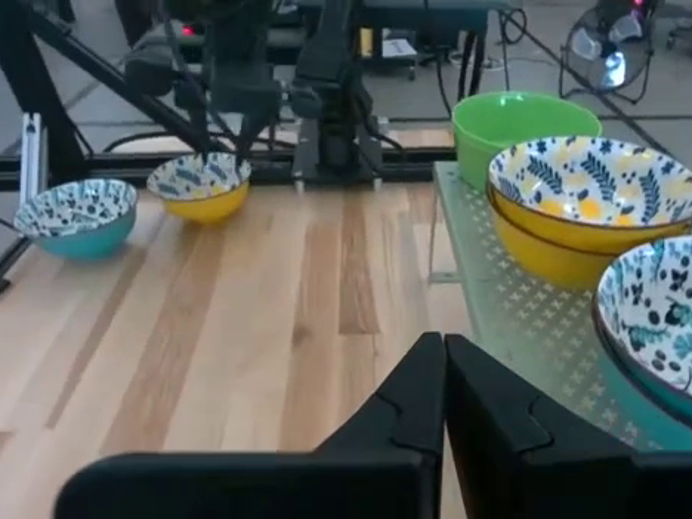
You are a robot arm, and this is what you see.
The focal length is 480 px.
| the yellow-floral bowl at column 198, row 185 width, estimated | 5 inches |
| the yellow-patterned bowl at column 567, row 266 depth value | 11 inches |
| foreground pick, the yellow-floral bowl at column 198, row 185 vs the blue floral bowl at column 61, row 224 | the blue floral bowl |
